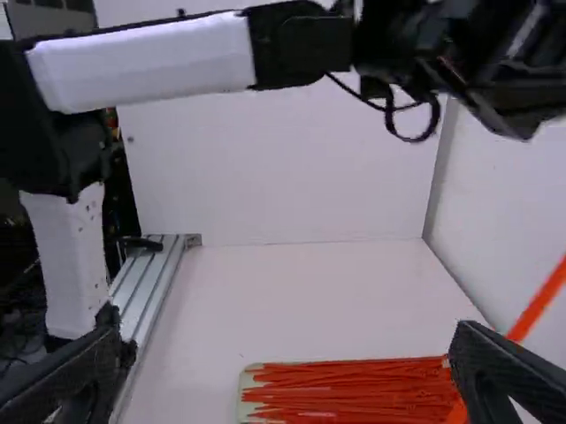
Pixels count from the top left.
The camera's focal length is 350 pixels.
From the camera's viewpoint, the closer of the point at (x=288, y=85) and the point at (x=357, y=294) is the point at (x=288, y=85).
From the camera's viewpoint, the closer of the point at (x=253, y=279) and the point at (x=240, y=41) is the point at (x=240, y=41).
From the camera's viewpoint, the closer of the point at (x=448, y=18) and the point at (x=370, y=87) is the point at (x=448, y=18).
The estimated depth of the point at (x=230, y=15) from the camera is 240 mm.
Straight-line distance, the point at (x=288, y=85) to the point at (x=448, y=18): 117 mm.
